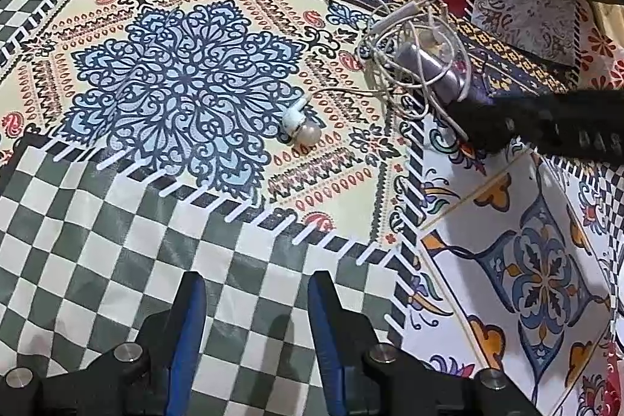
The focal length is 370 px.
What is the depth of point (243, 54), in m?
0.20
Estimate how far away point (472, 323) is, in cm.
15.4
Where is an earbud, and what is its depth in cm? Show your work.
Pixel: (304, 131)
Opposite edges: (292, 105), (309, 147)
Size in pixels = sqrt((309 - 292)^2 + (147 - 105)^2) = 45 px
Physical size: about 2.1 cm
Depth = focal length * physical size / size in pixels = 370 * 2.1 / 45 = 17.3 cm
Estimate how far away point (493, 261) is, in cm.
17.1
